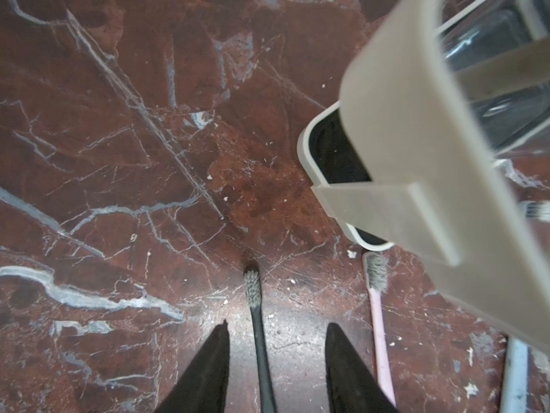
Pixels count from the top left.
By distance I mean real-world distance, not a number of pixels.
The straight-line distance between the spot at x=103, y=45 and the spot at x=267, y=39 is 9.5 centimeters.
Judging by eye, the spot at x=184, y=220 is 14.4 centimeters from the camera.
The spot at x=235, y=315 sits 15.0 centimeters from the camera.
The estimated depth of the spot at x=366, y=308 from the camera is 15.4 centimeters.
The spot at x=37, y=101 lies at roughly 13.5 centimeters from the camera.
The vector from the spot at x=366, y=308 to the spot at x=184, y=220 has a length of 13.0 centimeters.
